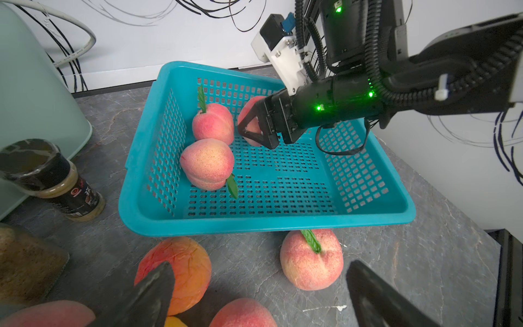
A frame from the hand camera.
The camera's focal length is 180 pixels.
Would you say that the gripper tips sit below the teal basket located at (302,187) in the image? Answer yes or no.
Yes.
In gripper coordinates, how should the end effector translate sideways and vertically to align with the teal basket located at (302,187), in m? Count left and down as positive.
[-0.083, 0.108]
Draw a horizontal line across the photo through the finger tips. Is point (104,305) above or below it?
Below.
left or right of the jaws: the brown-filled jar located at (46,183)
left
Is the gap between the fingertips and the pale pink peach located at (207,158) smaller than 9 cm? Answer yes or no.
No.
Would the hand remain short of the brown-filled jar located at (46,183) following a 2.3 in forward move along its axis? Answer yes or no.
Yes.
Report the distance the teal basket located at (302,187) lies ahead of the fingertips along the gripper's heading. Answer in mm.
234
